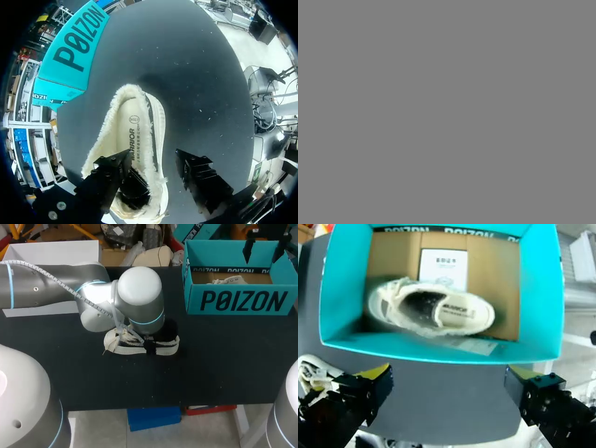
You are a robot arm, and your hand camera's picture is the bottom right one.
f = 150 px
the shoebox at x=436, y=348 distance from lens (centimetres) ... 24.1
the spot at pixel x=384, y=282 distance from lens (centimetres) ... 33.1
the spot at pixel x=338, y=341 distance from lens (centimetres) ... 22.1
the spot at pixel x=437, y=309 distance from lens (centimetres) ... 25.5
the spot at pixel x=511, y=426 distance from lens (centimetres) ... 39.7
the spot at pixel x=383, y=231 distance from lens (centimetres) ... 29.9
